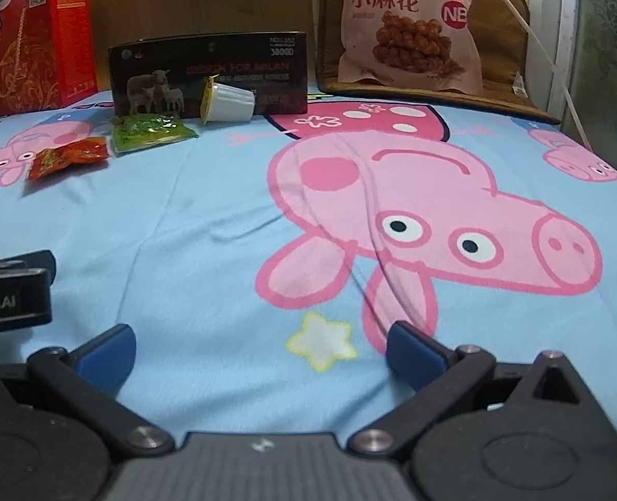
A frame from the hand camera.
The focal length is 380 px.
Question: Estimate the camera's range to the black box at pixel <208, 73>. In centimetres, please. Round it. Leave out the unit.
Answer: 33

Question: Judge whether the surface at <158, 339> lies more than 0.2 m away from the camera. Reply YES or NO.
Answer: NO.

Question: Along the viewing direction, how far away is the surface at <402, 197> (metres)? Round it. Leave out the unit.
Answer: 0.24

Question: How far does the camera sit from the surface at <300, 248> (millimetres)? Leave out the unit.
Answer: 193

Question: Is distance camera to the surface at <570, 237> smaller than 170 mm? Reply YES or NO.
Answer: NO.

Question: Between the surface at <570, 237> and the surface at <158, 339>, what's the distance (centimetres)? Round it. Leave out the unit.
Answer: 25

